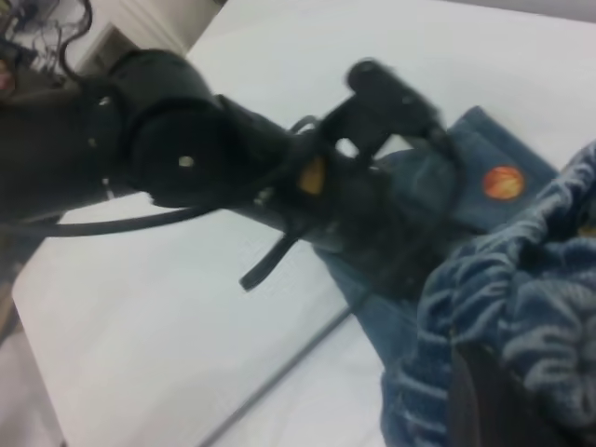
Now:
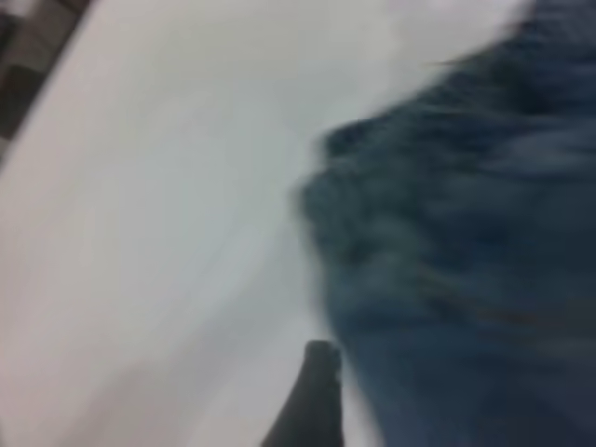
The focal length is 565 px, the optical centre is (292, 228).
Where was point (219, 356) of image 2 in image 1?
[259, 380]
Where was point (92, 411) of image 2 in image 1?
[150, 416]
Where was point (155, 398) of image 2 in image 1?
[205, 408]
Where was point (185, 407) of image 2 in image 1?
[230, 415]
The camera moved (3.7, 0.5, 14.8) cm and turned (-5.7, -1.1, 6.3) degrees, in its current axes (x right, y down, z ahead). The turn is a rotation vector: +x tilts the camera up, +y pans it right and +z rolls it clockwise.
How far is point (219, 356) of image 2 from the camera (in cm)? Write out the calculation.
Match in image 1: (259, 380)
Lens distortion: small
Corrected for the turn = (259, 380) rotated by (5.7, 1.1, -6.3) degrees = (284, 323)
Disparity in x = 284 − 219 = 65 px
Pixels from centre = 284 − 292 = -8 px
Depth = (focal length × move right − pixels from centre × move ahead) ÷ disparity = (565 × 3.7 − (-8) × 14.8) ÷ 65 = (2090.5 − (-118.4)) ÷ 65 = 2208.9 ÷ 65 = 34.0 cm
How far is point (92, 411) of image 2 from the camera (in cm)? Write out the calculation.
Match in image 1: (150, 416)
Lens distortion: small
Corrected for the turn = (150, 416) rotated by (5.7, 1.1, -6.3) degrees = (183, 368)
Disparity in x = 183 − 92 = 91 px
Pixels from centre = 183 − 292 = -109 px
Depth = (focal length × move right − pixels from centre × move ahead) ÷ disparity = (565 × 3.7 − (-109) × 14.8) ÷ 91 = (2090.5 − (-1613.2)) ÷ 91 = 3703.7 ÷ 91 = 40.7 cm
